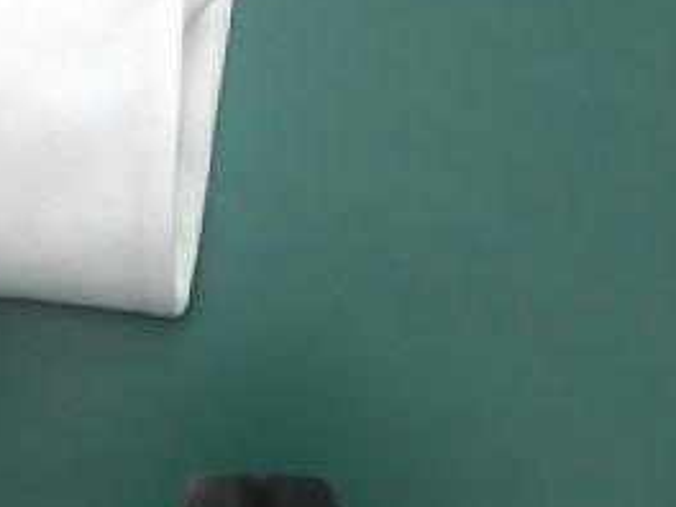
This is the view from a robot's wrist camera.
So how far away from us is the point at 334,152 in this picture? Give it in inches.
13.7 inches

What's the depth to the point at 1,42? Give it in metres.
0.305 metres

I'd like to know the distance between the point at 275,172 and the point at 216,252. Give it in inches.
1.1 inches

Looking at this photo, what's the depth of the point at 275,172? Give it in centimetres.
34.6 centimetres

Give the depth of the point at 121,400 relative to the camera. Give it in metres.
0.334 metres

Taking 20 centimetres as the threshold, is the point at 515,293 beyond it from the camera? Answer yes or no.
yes

